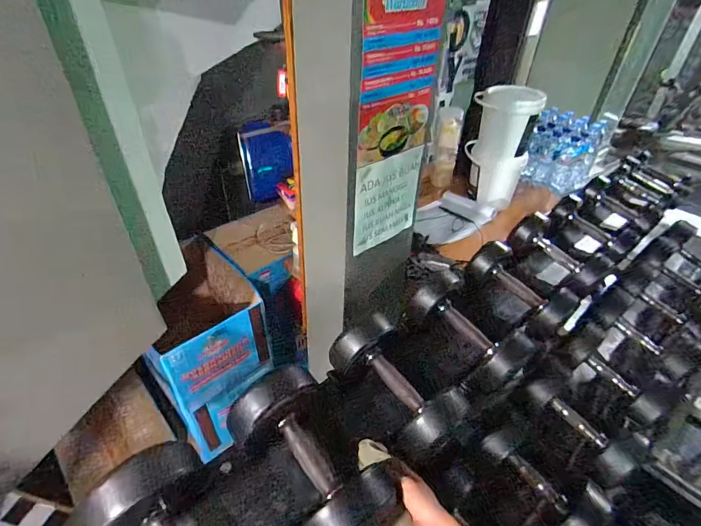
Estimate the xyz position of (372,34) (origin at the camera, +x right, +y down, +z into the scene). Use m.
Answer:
(0.038, -0.384, 0.646)

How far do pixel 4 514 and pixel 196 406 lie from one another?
1.935 feet

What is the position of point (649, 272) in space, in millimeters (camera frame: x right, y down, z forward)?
(1182, 39, 1516)

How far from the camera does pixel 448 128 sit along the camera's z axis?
1571 mm

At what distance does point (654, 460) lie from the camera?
1.55 m

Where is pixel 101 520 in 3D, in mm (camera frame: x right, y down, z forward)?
(-315, 327, 486)

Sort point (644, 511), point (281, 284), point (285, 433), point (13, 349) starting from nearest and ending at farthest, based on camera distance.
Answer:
point (285, 433) < point (13, 349) < point (281, 284) < point (644, 511)

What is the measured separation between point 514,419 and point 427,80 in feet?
2.63

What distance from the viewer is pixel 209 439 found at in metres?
1.12

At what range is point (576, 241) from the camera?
1.25 m

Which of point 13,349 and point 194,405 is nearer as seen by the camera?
point 13,349

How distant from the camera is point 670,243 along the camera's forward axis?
5.207ft

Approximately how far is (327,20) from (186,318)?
1.12 m

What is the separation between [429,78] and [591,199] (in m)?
0.97

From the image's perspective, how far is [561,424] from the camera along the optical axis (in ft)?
3.35

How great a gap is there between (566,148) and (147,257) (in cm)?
170.4

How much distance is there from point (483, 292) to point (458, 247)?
0.42 meters

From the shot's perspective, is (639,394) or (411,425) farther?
(639,394)

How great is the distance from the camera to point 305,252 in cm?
104.6

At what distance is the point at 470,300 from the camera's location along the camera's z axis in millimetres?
993

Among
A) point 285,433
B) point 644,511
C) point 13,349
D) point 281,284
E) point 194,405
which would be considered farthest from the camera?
point 644,511

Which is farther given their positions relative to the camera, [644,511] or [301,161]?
[644,511]

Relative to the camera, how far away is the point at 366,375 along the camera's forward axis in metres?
0.72
